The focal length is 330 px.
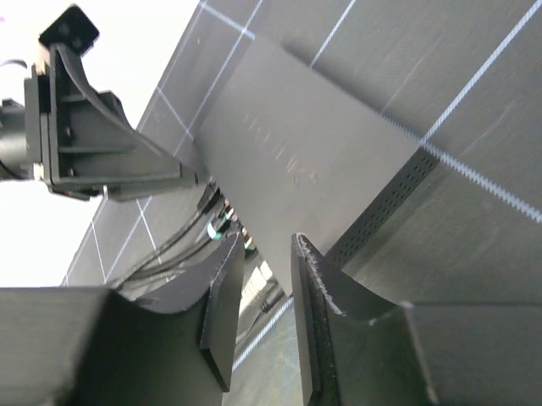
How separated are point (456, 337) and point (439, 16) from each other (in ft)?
0.62

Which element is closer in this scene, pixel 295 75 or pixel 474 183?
pixel 474 183

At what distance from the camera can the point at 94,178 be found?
23.1cm

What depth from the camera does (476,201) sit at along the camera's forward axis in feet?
0.47

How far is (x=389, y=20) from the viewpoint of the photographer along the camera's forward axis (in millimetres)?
191

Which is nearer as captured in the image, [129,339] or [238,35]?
[129,339]

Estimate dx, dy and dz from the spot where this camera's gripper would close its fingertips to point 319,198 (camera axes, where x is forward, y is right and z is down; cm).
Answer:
(1.9, 2.7, -2.0)

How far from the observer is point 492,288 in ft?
0.43

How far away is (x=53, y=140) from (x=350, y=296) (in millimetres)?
228

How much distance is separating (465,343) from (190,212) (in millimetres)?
280

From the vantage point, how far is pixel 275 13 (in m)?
0.27

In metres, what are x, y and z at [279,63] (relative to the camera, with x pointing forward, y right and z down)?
(0.210, 0.005, -0.088)

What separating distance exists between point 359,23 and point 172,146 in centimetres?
21.8

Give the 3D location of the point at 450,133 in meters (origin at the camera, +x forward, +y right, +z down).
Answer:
(0.155, 0.084, -0.033)

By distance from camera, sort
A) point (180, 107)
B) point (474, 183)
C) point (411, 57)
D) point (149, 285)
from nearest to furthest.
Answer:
point (474, 183)
point (411, 57)
point (149, 285)
point (180, 107)

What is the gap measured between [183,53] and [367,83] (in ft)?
0.84

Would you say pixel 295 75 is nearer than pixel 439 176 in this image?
No

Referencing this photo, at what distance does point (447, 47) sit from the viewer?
16.4cm

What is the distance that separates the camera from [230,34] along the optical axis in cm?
30.9

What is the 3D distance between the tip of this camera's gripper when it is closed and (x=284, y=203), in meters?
0.04

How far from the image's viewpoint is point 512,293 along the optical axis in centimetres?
12.8

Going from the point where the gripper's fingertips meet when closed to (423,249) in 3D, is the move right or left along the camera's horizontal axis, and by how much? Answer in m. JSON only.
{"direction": "right", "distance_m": 0.073}

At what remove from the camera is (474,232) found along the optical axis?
141 millimetres

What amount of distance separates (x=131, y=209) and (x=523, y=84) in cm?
37.2

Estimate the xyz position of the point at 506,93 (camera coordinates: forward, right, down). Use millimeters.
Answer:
(142, 101, -47)

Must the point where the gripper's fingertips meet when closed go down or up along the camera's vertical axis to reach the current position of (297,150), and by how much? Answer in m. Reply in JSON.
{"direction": "up", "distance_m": 0.047}

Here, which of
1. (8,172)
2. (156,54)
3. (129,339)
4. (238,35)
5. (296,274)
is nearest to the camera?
(129,339)
